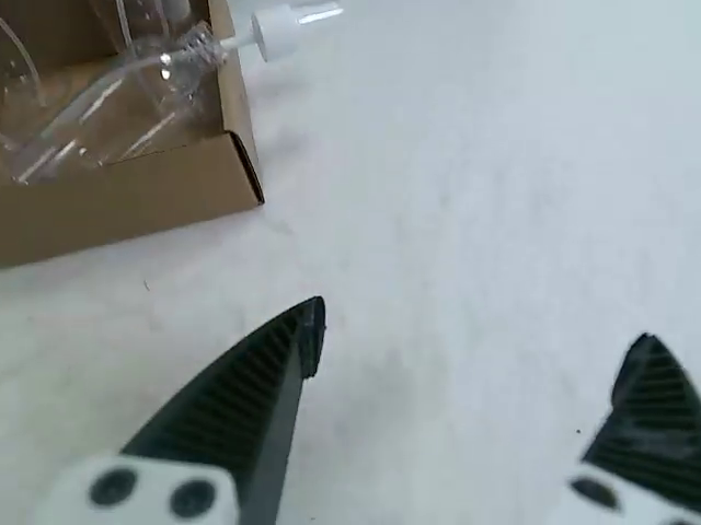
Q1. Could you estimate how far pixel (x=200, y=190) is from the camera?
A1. 9.1 in

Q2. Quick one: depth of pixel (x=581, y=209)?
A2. 9.4 in

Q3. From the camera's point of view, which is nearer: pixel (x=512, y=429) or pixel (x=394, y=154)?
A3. pixel (x=512, y=429)

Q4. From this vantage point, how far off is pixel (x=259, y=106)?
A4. 11.7 in

